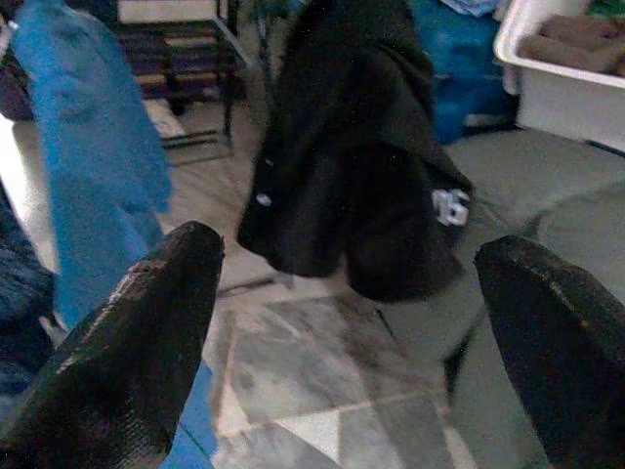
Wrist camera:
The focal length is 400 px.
**Question:** Tell me how far into the scene pixel (308,403) sits, measured from the camera.
**Answer:** 0.848 m

**Question:** Pick the farther one: pixel (567,367) or pixel (389,412).
**Answer:** pixel (389,412)

**Question:** Does pixel (524,53) lie farther from the camera than pixel (116,294)? Answer yes or no.
**Answer:** yes

**Question:** which one closer to camera, pixel (175,270) or pixel (479,266)?
**Answer:** pixel (175,270)

